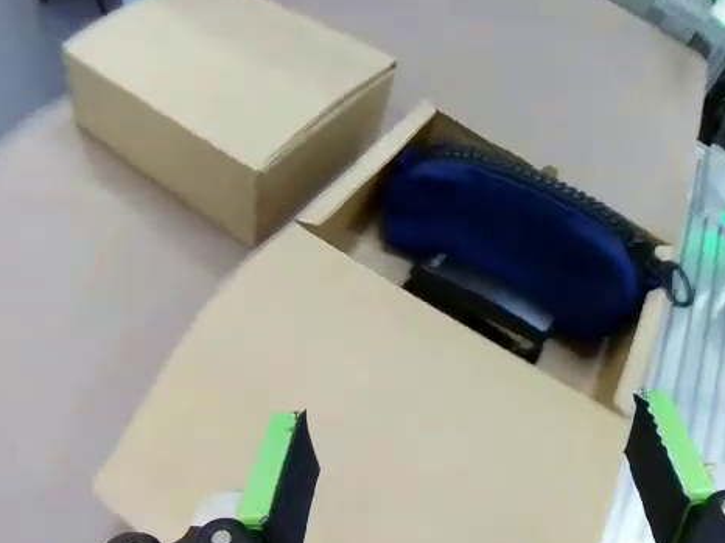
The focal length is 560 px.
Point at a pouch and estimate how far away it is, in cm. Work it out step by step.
Location: (514, 238)
Edge pixels: (390, 171), (643, 300)
Apparent size = √((643 - 390)² + (300 - 171)²) = 284 px
True size ≈ 21.3 cm
Depth = focal length · true size / apparent size = 560 · 21.3 / 284 = 42.0 cm
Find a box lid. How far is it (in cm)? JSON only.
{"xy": [399, 436], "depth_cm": 28.3}
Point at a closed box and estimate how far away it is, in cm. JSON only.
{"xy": [227, 92], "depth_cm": 38.8}
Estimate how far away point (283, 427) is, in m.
0.12
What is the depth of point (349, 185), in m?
0.38
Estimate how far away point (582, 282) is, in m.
0.40
